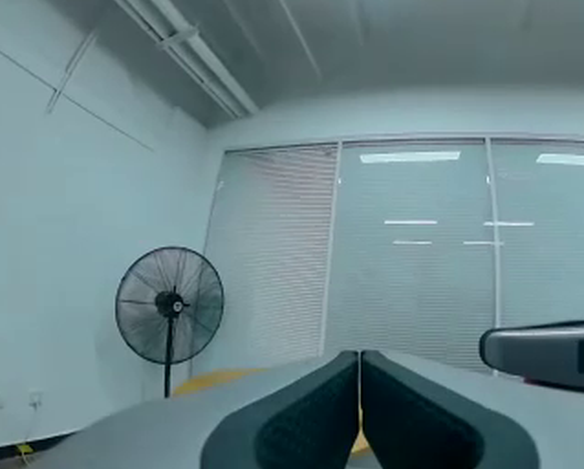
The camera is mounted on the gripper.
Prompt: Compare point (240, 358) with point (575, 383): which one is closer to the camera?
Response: point (575, 383)

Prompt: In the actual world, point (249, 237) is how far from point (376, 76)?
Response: 1.80 metres

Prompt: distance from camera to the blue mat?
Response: blue mat not found

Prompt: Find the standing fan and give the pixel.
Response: (167, 306)

